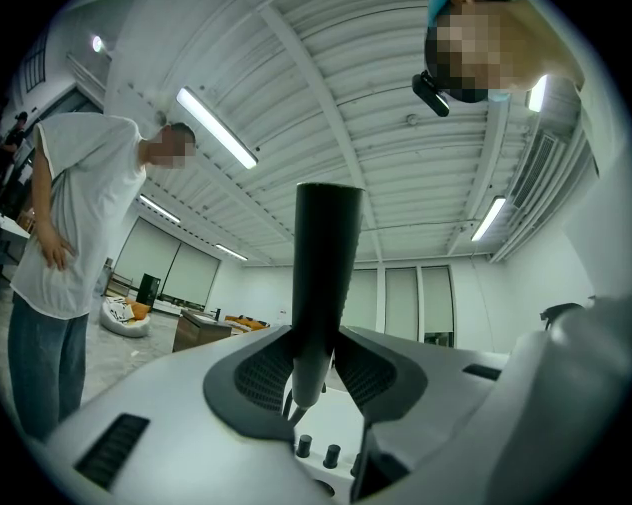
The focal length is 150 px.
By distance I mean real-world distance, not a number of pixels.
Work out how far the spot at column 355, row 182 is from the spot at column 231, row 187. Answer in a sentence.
Taking depth into account, the spot at column 355, row 182 and the spot at column 231, row 187 are 194.8 centimeters apart.
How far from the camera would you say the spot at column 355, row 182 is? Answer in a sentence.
The estimated depth of the spot at column 355, row 182 from the camera is 185.2 centimeters.
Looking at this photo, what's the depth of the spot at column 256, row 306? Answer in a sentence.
Measured from the camera, the spot at column 256, row 306 is 499.9 centimeters away.
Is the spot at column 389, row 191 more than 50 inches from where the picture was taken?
Yes
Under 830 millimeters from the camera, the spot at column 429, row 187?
No
